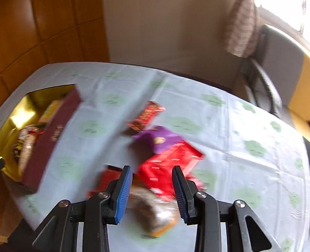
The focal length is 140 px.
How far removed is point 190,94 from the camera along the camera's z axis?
0.342 meters

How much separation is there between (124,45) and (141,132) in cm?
138.2

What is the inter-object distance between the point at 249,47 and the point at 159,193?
1.098 meters

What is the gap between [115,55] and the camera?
4.512 feet

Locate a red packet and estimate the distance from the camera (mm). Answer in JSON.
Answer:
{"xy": [168, 166], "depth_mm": 189}

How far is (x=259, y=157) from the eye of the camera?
0.758 feet

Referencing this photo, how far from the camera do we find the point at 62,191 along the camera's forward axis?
17.5 centimetres

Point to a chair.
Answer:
(262, 85)

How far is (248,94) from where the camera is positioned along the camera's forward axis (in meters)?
0.736

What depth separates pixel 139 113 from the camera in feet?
0.961

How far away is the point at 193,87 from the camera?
0.364m

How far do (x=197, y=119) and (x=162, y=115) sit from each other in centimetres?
7.9

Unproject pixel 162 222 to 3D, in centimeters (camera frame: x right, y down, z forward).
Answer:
(1.1, 12.2, 13.9)

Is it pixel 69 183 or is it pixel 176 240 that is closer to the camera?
pixel 176 240

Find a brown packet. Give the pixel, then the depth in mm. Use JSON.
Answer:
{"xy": [152, 216], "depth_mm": 142}

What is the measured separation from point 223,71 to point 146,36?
808 mm

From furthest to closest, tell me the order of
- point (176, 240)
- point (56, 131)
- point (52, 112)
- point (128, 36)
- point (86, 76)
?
1. point (128, 36)
2. point (86, 76)
3. point (52, 112)
4. point (56, 131)
5. point (176, 240)

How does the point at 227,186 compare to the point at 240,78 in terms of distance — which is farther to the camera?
the point at 240,78

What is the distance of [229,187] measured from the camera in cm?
19.5

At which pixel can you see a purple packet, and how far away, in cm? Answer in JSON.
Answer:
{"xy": [159, 140], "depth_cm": 21.2}

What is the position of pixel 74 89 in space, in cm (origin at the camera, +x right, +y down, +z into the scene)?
(-19.8, -9.4, 28.4)
